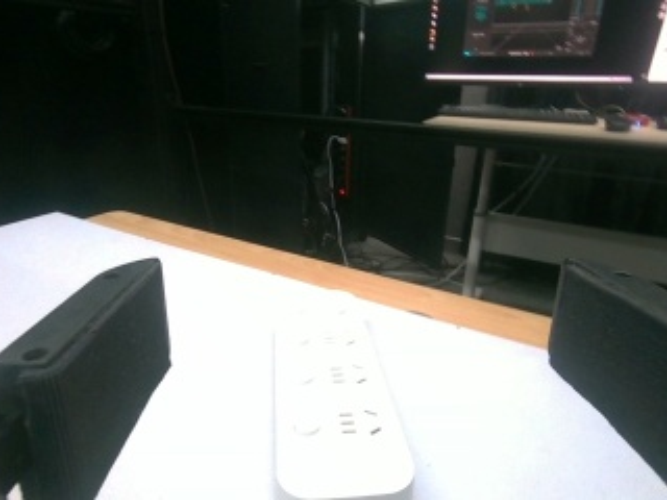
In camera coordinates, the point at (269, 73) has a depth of 5.1 feet.
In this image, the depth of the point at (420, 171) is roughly 5.8 feet.
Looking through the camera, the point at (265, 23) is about 4.9 feet away.
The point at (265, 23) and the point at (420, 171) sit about 2.5 feet from each other.
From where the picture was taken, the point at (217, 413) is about 1.0 feet away.
